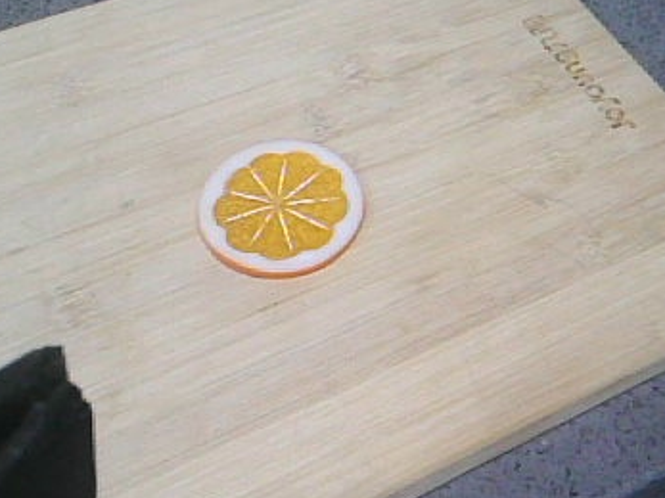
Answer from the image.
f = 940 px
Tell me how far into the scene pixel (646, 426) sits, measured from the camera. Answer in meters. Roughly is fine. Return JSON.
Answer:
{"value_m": 0.29}
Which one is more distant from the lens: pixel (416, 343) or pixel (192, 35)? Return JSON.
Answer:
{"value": "pixel (192, 35)"}
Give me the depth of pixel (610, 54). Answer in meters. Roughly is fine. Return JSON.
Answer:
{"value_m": 0.37}
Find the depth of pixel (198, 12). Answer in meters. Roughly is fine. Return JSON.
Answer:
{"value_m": 0.39}
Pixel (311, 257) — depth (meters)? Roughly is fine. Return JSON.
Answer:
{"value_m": 0.32}
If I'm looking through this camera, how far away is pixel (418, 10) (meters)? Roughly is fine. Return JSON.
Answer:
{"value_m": 0.39}
